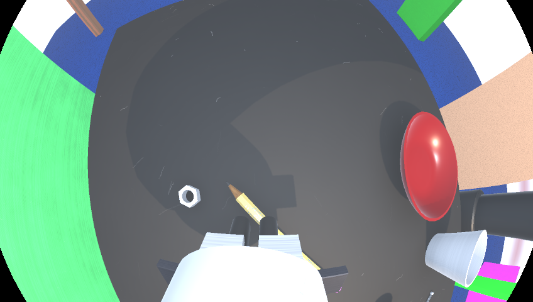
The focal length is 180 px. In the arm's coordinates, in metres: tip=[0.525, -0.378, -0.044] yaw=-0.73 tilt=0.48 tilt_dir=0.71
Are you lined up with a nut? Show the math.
Nut: pixel (183, 195)
Spot straight below the gripper: (255, 221)
Gap right in the image ≈ -0.060 m
Gap up in the image ≈ 0.020 m
Image right, in the arm's axes = (cos(yaw), sin(yaw)) = (cos(-0.73), sin(-0.73)) = (0.745, -0.667)
Image up, in the arm's axes = (-sin(yaw), cos(yaw)) = (0.667, 0.745)
Move = gap right · image right + gap up · image up = -0.060 · (0.745, -0.667) + 0.020 · (0.667, 0.745) = (-0.031, 0.055) m
New position = tip + move = (0.525, -0.378) + (-0.031, 0.055) = (0.494, -0.323) m
Length of the move = √((-0.031)² + 0.055²) = 0.063 m
Lined up (within 0.02 m)? 0.063 ≥ 0.02, so no
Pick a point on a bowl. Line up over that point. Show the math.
Bowl: pixel (428, 166)
Spot straight below the gripper: (255, 221)
Gap right in the image ≈ 0.210 m
Gap up in the image ≈ 0.039 m
Image right, in the arm's axes = (cos(yaw), sin(yaw)) = (cos(-0.73), sin(-0.73)) = (0.745, -0.667)
Image up, in the arm's axes = (-sin(yaw), cos(yaw)) = (0.667, 0.745)
Move = gap right · image right + gap up · image up = 0.210 · (0.745, -0.667) + 0.039 · (0.667, 0.745) = (0.182, -0.111) m
New position = tip + move = (0.525, -0.378) + (0.182, -0.111) = (0.707, -0.489) m
Length of the move = √(0.182² + (-0.111)²) = 0.213 m
Lined up already (within 0.02 m)? 0.213 ≥ 0.02, so no
